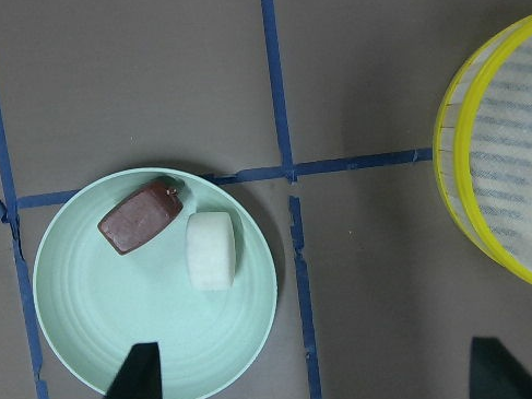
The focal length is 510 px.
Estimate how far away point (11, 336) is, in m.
0.453
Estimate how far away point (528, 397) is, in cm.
11.5
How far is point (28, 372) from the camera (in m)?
0.455
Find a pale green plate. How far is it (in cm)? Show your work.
Pixel: (103, 302)
Edge pixels: (36, 259), (274, 310)
Size in pixels = √((274 − 36)² + (310 − 259)²) = 243 px
Actual size ≈ 20.0 cm
Depth = focal length × actual size / size in pixels = 510 × 20.0 / 243 = 42.0 cm
